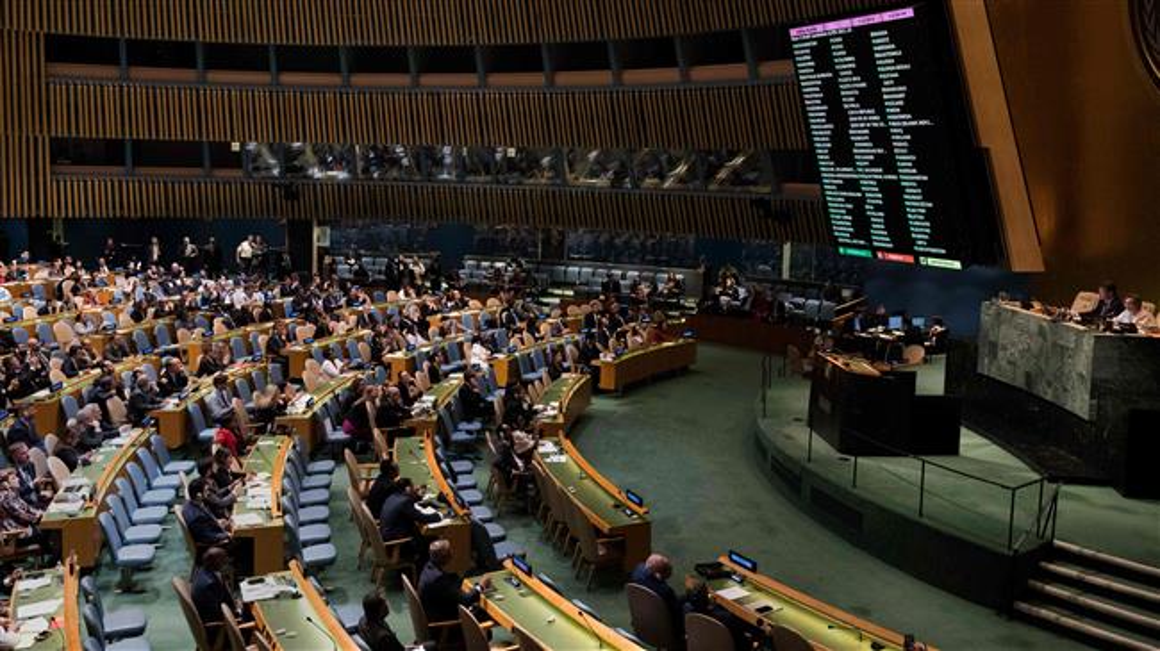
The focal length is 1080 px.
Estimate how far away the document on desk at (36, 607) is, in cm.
691.4
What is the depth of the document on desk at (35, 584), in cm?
739.5
